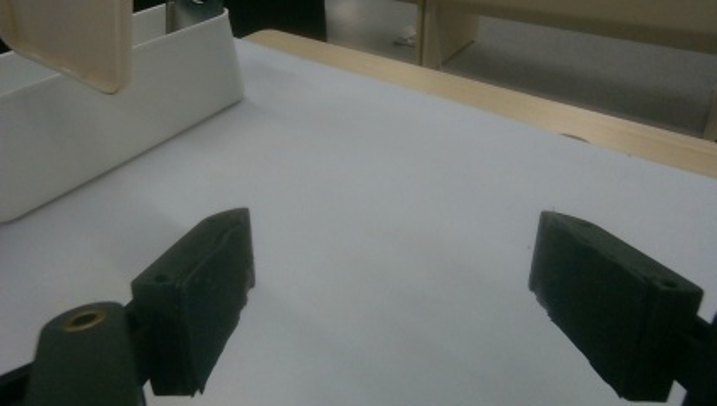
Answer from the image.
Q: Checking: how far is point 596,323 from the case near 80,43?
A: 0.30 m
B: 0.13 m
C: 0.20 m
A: A: 0.30 m
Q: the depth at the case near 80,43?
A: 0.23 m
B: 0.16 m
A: A: 0.23 m
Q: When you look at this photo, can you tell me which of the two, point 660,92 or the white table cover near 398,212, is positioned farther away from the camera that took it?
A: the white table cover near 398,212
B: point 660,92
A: B: point 660,92
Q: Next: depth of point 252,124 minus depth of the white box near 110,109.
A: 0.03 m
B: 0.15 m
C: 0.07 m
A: C: 0.07 m
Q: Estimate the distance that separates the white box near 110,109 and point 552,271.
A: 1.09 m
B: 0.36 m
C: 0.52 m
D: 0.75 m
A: B: 0.36 m
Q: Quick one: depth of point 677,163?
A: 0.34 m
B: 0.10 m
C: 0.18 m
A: A: 0.34 m
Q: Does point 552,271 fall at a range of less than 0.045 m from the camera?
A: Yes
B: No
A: B: No
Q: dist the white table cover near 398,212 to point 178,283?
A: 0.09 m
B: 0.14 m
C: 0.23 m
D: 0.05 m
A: C: 0.23 m
